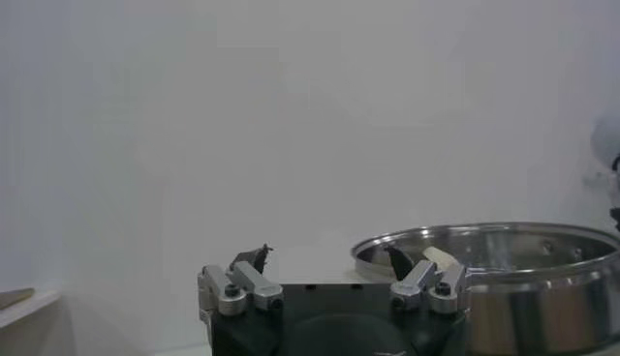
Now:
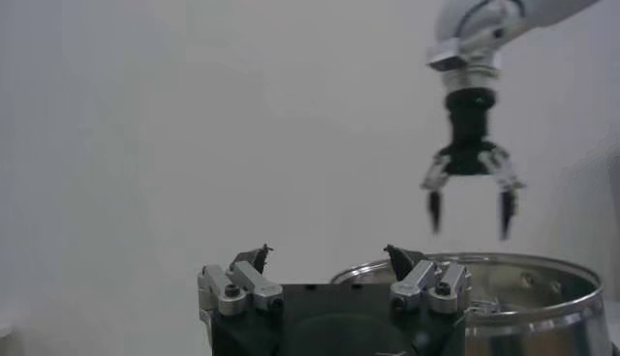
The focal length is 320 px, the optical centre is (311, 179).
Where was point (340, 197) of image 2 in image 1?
[359, 172]
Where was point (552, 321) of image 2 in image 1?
[570, 279]
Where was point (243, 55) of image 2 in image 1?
[260, 32]
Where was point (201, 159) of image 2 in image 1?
[222, 137]
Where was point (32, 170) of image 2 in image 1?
[66, 151]
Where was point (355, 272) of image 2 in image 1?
[376, 241]
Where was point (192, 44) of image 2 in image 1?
[209, 23]
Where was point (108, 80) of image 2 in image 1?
[130, 62]
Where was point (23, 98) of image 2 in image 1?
[54, 82]
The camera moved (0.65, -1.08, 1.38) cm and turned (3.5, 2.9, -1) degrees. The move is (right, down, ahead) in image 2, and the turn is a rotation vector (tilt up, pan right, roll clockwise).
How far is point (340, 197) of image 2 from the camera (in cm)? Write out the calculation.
Same point in image 1: (359, 172)
Lens distortion: small
Without the rotation = (359, 172) rotated by (-3.5, -2.9, 1) degrees = (343, 192)
Shift in y = 192 - 197 = -5 px, too small to triangulate
Depth ~ 73.0 cm
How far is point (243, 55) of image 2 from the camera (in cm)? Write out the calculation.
Same point in image 1: (260, 32)
Lens distortion: small
Without the rotation = (260, 32) rotated by (-3.5, -2.9, 1) degrees = (247, 53)
Shift in x = 247 - 243 = 4 px, too small to triangulate
Depth ~ 70.6 cm
